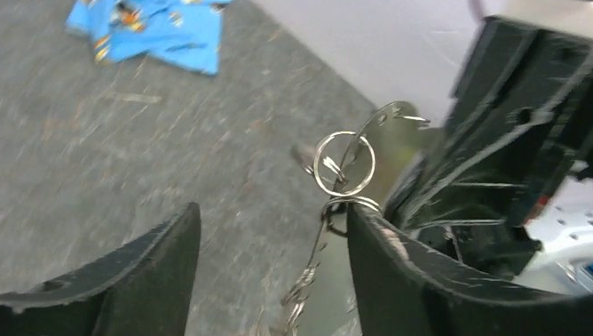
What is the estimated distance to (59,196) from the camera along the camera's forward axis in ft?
1.17

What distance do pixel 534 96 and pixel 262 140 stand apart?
0.38 metres

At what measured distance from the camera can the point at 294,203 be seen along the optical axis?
1.612 feet

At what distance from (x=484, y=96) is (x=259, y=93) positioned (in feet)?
1.38

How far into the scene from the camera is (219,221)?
1.392 feet

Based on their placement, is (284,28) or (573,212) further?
(284,28)

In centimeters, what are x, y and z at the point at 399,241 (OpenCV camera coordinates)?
(2.7, 1.9, 10.3)

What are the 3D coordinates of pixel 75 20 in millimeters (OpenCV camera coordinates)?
(-289, -193, 479)

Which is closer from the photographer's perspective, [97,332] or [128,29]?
[97,332]

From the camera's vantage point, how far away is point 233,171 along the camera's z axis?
0.47 meters

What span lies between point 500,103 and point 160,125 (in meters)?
0.38

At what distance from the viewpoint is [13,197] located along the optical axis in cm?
33.4

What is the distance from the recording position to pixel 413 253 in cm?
9.4

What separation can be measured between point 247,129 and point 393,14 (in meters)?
0.35

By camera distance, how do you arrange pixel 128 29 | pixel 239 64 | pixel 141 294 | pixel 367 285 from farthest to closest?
pixel 239 64
pixel 128 29
pixel 367 285
pixel 141 294

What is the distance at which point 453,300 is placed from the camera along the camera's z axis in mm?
63

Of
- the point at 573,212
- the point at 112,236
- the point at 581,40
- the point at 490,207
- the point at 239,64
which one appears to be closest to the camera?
the point at 581,40

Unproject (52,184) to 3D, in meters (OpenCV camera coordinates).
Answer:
(-0.237, 0.016, 0.358)

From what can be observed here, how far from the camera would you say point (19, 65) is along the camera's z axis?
41.2 cm

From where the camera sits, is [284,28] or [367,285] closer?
[367,285]

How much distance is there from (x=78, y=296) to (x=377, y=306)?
0.08 metres

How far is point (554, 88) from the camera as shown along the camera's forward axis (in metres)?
0.18

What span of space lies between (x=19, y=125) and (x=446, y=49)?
62.9 centimetres
